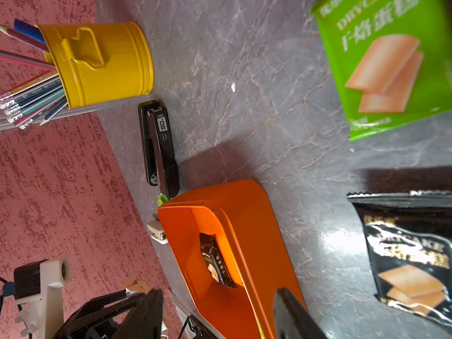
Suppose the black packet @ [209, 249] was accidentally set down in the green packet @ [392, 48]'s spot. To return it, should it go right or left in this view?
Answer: Left
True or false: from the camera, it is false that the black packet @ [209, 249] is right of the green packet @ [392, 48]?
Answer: True
